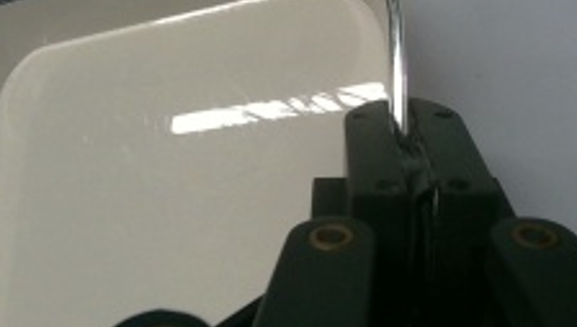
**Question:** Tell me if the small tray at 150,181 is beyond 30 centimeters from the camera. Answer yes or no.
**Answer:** no

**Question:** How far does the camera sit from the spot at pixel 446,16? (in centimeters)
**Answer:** approx. 12.3 centimeters

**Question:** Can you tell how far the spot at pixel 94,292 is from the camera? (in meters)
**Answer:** approx. 0.158 meters

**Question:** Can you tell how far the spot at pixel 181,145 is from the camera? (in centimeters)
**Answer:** approx. 15.5 centimeters

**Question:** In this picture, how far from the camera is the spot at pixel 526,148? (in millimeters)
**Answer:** approx. 110 millimeters

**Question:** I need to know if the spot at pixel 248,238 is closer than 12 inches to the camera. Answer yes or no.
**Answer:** yes

